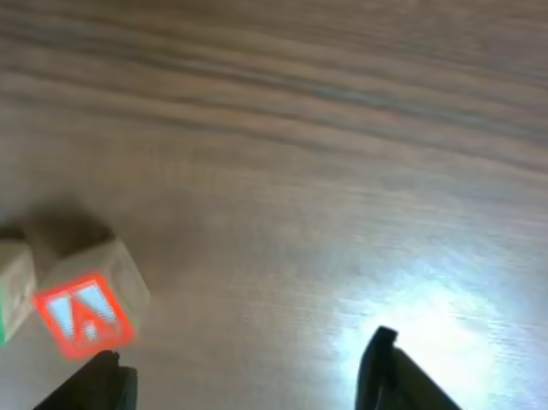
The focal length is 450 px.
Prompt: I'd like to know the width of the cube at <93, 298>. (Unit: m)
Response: 0.041 m

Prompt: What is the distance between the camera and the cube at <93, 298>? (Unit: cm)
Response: 16.0 cm

